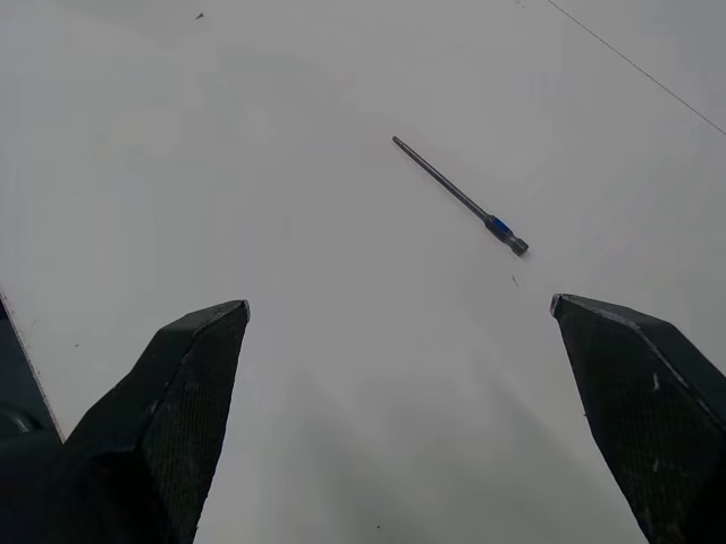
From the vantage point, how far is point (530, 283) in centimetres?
21.0

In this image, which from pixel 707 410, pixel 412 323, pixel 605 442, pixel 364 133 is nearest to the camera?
pixel 707 410

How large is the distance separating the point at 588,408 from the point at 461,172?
6.85 inches

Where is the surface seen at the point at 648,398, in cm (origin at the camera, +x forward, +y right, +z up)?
(6.9, 4.6, -2.0)

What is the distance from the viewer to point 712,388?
6.2 centimetres

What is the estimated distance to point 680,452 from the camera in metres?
0.063

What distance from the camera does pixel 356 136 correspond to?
247 mm

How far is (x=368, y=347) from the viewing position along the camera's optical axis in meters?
0.179

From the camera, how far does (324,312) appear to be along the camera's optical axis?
18.9 cm

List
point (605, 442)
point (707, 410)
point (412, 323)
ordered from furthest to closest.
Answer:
point (412, 323), point (605, 442), point (707, 410)

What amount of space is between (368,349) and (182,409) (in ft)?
0.379

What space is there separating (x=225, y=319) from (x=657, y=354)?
0.075 metres

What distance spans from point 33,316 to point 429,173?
0.199 metres

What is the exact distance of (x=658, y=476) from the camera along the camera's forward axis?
0.219 feet

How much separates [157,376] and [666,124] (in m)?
0.331

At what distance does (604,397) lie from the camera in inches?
3.20

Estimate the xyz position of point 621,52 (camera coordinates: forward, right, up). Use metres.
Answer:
(0.307, 0.184, 0.154)

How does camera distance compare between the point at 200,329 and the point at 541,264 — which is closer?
the point at 200,329

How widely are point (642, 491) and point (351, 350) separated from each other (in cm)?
11.6

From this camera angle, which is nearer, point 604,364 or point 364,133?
point 604,364

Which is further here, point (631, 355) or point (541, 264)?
point (541, 264)

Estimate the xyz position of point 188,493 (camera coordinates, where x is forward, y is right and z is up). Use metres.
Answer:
(0.068, -0.026, -0.034)

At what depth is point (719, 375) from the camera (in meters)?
0.065
